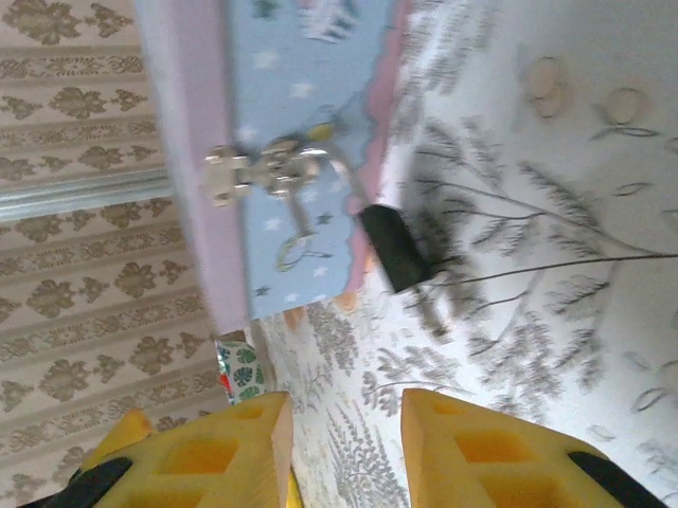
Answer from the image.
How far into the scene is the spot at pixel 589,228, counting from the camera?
Approx. 9.1 centimeters.

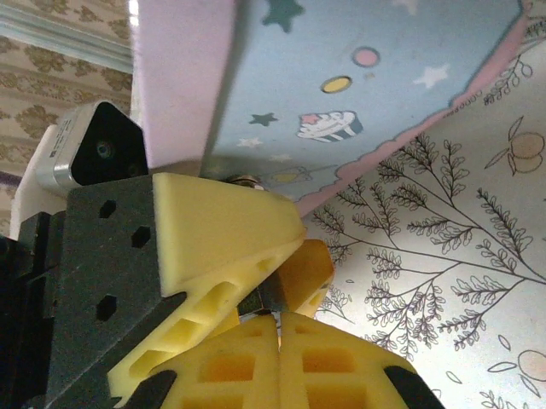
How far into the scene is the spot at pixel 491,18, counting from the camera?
Approx. 6.6 centimeters.

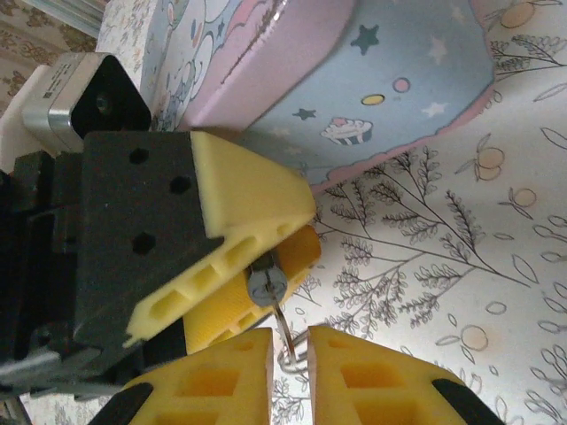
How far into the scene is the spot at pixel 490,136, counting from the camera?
Approx. 13.8 centimeters.

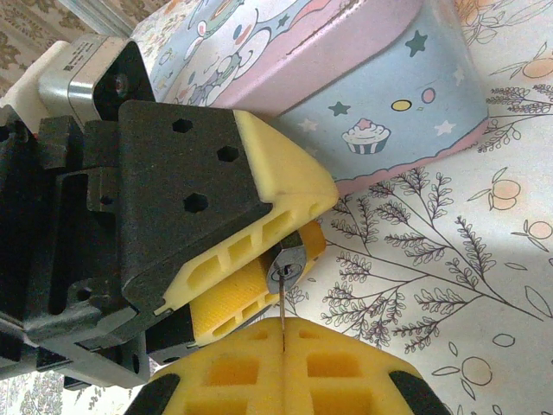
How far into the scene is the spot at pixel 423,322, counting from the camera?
Approx. 13.1 centimeters.

